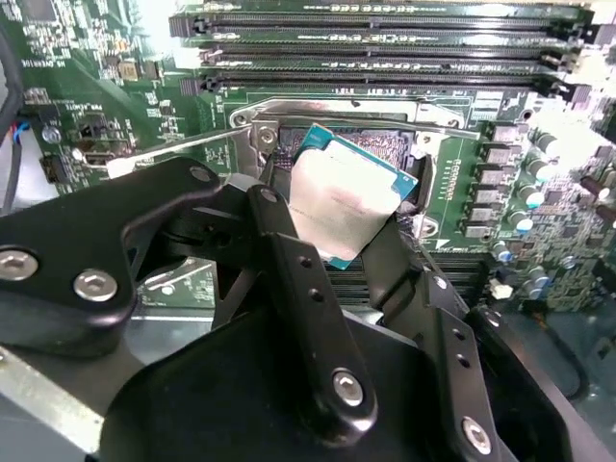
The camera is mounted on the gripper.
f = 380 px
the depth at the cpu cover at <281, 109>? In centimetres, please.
16.4cm
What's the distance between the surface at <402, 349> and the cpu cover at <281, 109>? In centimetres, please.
11.5cm
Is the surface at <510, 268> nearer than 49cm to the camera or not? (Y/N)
Y
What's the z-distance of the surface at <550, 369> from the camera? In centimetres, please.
20.2cm
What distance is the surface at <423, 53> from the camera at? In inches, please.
5.9in
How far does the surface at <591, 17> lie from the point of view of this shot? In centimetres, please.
13.4cm
